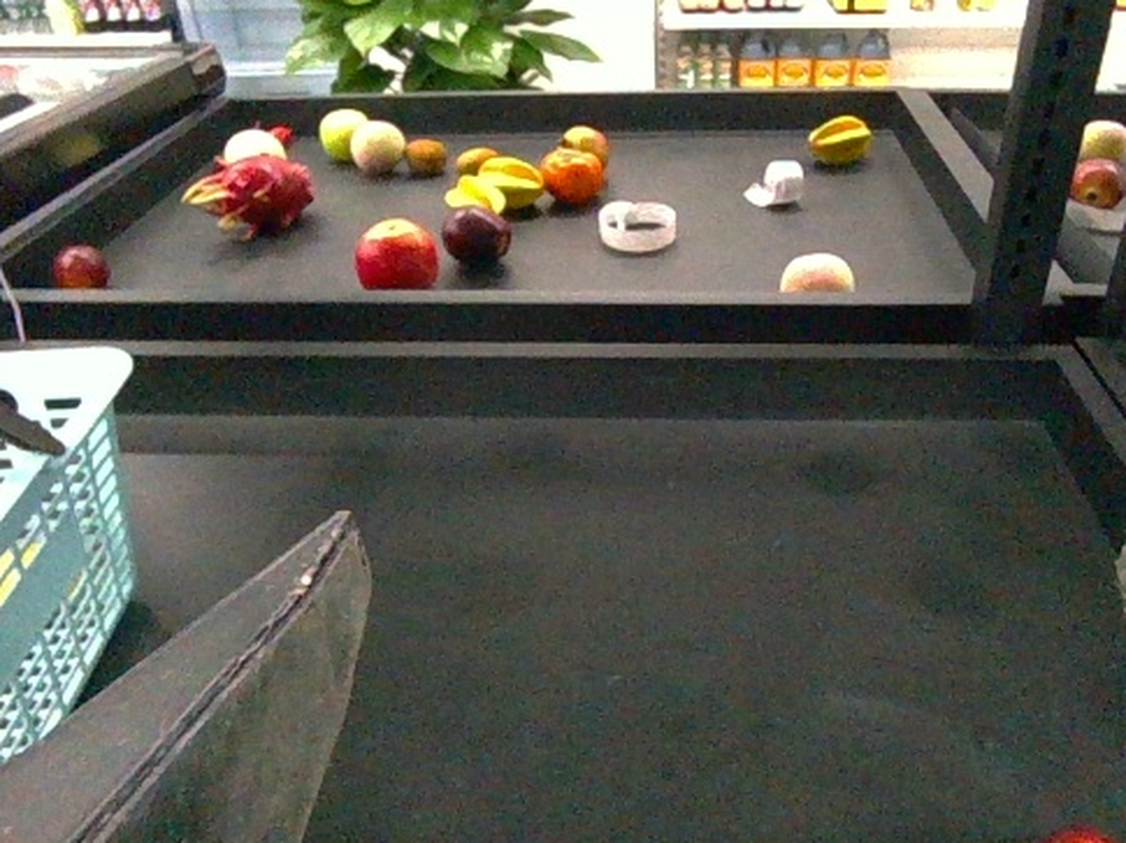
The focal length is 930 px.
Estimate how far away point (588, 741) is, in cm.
58.0
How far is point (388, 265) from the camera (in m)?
1.041
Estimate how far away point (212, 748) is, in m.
0.071
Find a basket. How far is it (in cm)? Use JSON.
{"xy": [24, 593], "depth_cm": 51.9}
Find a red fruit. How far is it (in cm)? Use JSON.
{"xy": [261, 193], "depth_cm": 126.2}
